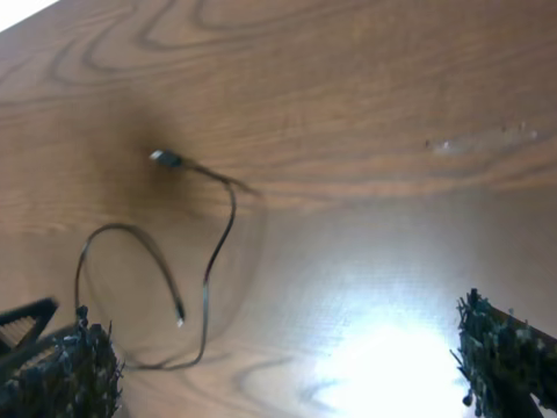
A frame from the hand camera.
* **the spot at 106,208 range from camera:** 56.3 cm.
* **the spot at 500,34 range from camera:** 32.4 cm.
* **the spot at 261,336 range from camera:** 46.9 cm.
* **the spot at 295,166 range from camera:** 42.3 cm.
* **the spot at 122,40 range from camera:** 51.1 cm.
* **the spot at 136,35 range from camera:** 49.9 cm.
